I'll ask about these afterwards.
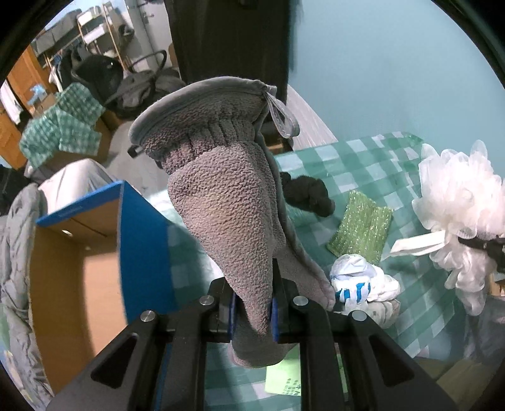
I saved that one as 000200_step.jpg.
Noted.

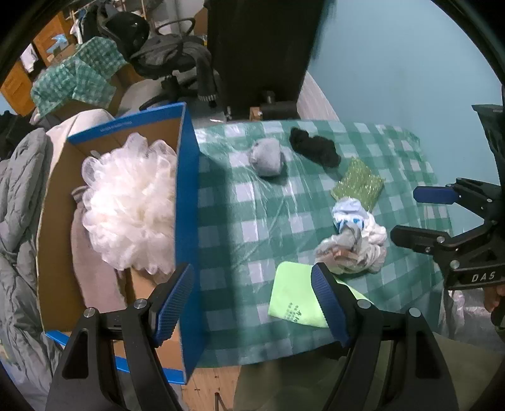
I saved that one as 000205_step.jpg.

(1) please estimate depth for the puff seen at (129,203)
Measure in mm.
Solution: about 162 mm
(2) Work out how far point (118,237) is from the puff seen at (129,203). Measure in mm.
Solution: about 36 mm
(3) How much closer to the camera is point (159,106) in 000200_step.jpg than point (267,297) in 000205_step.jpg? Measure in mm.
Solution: 183 mm
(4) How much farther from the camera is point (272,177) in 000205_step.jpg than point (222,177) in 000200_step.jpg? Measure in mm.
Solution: 224 mm
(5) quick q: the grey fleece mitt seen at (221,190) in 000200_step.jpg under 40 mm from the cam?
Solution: nope
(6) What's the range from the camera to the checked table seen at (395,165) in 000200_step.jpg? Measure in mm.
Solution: about 290 mm
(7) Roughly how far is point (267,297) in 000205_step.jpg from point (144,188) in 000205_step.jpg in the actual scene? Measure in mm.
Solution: about 204 mm
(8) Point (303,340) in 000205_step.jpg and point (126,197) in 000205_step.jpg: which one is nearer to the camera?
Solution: point (126,197) in 000205_step.jpg
